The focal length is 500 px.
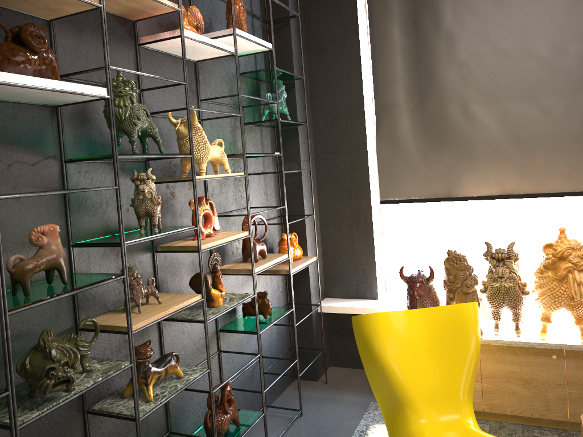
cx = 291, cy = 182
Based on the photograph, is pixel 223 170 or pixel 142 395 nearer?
pixel 142 395

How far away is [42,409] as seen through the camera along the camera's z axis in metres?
1.55

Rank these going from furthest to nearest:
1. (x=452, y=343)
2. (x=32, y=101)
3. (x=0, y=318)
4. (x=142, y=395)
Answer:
(x=452, y=343)
(x=142, y=395)
(x=32, y=101)
(x=0, y=318)

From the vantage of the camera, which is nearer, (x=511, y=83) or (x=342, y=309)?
(x=511, y=83)

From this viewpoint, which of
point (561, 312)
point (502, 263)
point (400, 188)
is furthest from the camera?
point (400, 188)

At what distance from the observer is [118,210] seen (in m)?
1.88

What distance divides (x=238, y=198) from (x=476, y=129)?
172 centimetres

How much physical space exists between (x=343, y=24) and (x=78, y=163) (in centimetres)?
250

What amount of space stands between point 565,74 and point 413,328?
2.03m

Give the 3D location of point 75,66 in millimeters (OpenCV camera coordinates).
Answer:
(-893, -476, 2081)

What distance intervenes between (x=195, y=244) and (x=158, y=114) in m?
0.70

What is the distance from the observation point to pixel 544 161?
133 inches

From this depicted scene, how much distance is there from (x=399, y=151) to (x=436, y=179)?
0.33 m

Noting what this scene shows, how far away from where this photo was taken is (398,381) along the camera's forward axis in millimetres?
2397

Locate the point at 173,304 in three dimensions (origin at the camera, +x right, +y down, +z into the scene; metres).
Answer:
(-0.52, 0.54, 2.21)

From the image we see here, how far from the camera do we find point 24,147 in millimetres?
1839

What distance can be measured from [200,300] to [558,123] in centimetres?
259

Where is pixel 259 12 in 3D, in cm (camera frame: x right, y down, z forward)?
(-24, -124, 369)

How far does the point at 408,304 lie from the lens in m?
3.17

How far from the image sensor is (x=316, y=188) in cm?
403

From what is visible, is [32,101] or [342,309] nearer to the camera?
[32,101]

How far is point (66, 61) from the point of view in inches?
80.3

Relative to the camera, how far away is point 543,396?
114 inches
